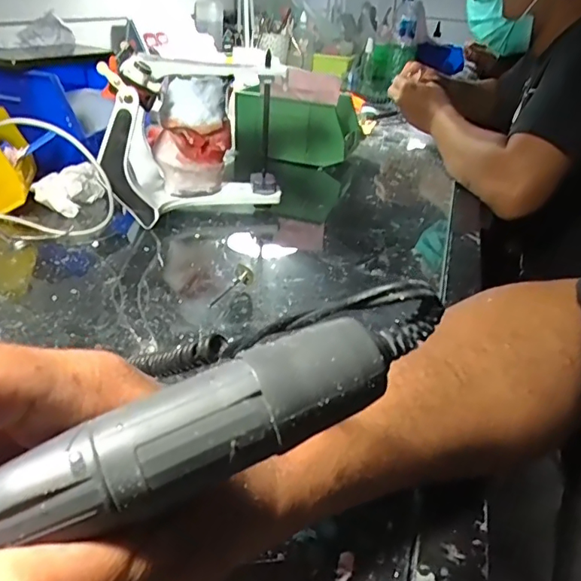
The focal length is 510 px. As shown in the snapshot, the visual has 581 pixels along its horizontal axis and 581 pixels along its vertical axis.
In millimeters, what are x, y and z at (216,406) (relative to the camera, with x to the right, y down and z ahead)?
(-18, 28, 122)

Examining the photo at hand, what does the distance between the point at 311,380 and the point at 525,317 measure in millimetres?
190

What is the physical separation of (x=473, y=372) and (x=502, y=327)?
38mm

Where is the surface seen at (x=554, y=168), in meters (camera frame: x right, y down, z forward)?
(0.353, -0.163, 0.683)

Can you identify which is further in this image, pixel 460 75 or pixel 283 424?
pixel 460 75

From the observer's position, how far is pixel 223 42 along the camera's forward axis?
50.26 inches

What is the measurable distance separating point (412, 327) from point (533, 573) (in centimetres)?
110.1

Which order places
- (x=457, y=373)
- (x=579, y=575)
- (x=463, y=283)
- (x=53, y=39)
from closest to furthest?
(x=457, y=373), (x=463, y=283), (x=53, y=39), (x=579, y=575)

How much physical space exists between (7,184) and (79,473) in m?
0.469

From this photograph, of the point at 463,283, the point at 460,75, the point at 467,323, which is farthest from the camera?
the point at 460,75

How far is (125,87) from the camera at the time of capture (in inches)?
17.01

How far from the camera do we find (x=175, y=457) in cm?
11.7

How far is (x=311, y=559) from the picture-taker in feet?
0.733

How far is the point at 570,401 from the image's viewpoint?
25.4 centimetres

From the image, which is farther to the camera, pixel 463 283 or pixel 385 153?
pixel 385 153

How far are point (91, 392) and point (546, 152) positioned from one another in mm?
662

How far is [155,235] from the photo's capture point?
20.31 inches

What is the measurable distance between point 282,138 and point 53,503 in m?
0.693

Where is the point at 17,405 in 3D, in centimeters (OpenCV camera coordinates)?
(-6.3, 2.7, 11.9)

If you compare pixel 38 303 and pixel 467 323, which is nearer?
pixel 467 323

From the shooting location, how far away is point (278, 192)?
56.1 cm

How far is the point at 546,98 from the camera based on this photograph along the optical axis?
60.7 centimetres

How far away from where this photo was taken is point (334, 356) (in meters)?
0.131
